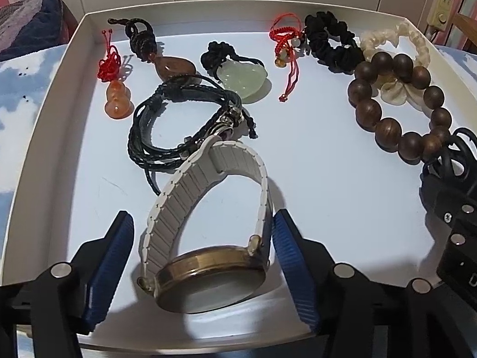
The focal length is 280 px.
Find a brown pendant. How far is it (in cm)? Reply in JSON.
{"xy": [167, 66], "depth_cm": 19.8}
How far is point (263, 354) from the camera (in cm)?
9.9
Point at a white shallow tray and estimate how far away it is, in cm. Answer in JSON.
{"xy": [349, 196], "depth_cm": 14.5}
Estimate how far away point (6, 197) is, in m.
0.15
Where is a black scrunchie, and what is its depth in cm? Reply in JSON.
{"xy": [342, 58], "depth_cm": 20.4}
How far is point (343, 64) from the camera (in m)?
0.21
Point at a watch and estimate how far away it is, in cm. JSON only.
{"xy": [210, 278], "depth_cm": 8.7}
